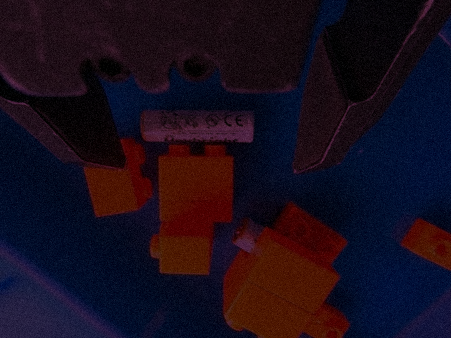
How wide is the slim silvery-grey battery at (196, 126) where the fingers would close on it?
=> 0.5 inches
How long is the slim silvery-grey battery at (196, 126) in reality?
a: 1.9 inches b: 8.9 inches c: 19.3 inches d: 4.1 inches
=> a
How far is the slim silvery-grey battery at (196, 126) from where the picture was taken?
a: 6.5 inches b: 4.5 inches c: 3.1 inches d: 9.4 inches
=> b
